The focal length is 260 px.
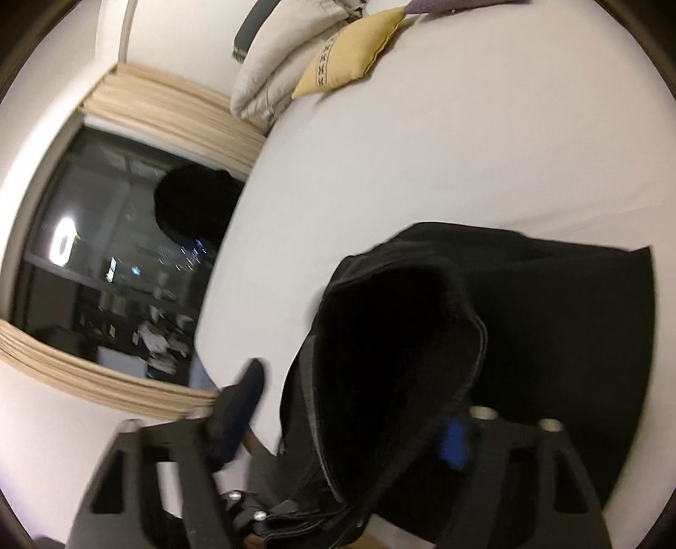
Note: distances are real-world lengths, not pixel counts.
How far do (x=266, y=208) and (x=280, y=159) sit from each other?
0.922ft

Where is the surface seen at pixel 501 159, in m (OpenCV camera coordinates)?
(0.169, -0.140, 0.204)

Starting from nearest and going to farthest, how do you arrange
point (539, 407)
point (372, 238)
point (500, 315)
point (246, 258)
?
point (539, 407), point (500, 315), point (372, 238), point (246, 258)

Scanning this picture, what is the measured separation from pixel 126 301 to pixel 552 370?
10.802 ft

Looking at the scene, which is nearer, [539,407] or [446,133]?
[539,407]

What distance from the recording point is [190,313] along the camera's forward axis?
271.2 centimetres

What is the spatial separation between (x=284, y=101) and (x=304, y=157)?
108.1cm

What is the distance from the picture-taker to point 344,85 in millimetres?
681

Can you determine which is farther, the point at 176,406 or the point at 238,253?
the point at 176,406

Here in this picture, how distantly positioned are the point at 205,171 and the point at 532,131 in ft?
7.303

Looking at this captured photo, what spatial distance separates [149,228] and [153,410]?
185.9 centimetres

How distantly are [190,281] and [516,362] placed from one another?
3.079m

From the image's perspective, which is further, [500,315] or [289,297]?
[289,297]

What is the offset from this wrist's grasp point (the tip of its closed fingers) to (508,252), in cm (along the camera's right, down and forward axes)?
(12.4, -6.8, 3.1)

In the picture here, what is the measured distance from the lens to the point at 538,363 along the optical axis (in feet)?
0.383

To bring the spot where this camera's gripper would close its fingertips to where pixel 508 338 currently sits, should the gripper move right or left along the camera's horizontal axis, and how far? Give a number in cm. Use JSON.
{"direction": "right", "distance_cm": 10.6}

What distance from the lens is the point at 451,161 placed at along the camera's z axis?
258 mm

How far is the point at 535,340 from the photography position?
0.401 feet

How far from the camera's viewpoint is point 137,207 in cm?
207.4

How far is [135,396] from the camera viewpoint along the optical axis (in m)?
1.743

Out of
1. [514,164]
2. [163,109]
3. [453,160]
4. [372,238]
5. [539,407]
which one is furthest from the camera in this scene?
[163,109]

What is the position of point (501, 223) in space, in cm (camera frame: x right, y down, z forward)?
(14.6, -6.5, 19.4)

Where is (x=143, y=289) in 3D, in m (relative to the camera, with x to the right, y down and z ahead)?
(-2.129, -0.075, 2.323)

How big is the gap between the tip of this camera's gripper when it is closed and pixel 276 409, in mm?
311

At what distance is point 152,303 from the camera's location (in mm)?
2424

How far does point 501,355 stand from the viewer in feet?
0.453

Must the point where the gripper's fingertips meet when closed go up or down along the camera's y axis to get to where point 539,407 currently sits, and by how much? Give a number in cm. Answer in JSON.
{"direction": "down", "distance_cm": 2.8}
